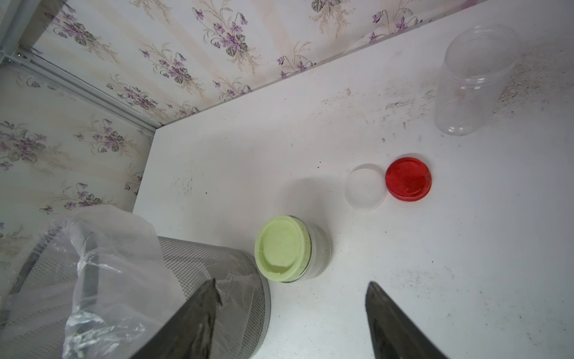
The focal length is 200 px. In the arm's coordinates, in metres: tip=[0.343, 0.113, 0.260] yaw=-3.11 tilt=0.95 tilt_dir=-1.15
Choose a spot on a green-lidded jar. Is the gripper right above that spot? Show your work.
Green-lidded jar: at (291, 244)
Spot straight below the gripper: (369, 275)
Gap right in the picture ~ -0.077 m
Gap up in the picture ~ 0.035 m
Picture right, in the arm's axes = (cos(yaw), sin(yaw)) = (cos(-3.11), sin(-3.11)) = (-1.000, -0.032)
Picture up, in the arm's axes = (-sin(yaw), cos(yaw)) = (0.032, -1.000)
Move = gap right * picture right + gap up * picture up = -0.077 * (-1.000, -0.032) + 0.035 * (0.032, -1.000) = (0.078, -0.033) m
Target = tip + move = (0.343, 0.113) + (0.078, -0.033) = (0.421, 0.080) m
Length of the move = sqrt(0.078**2 + (-0.033)**2) = 0.085 m
Lined up (within 0.02 m)? 0.085 >= 0.02, so no
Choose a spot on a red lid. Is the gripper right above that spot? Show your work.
Red lid: at (407, 177)
Spot straight below the gripper: (369, 275)
Gap right in the picture ~ 0.074 m
Gap up in the picture ~ 0.130 m
Picture right, in the arm's axes = (cos(yaw), sin(yaw)) = (cos(-3.11), sin(-3.11)) = (-1.000, -0.032)
Picture up, in the arm's axes = (-sin(yaw), cos(yaw)) = (0.032, -1.000)
Move = gap right * picture right + gap up * picture up = 0.074 * (-1.000, -0.032) + 0.130 * (0.032, -1.000) = (-0.070, -0.132) m
Target = tip + move = (0.343, 0.113) + (-0.070, -0.132) = (0.273, -0.019) m
Length of the move = sqrt((-0.070)**2 + (-0.132)**2) = 0.149 m
Lined up (within 0.02 m)? 0.149 >= 0.02, so no
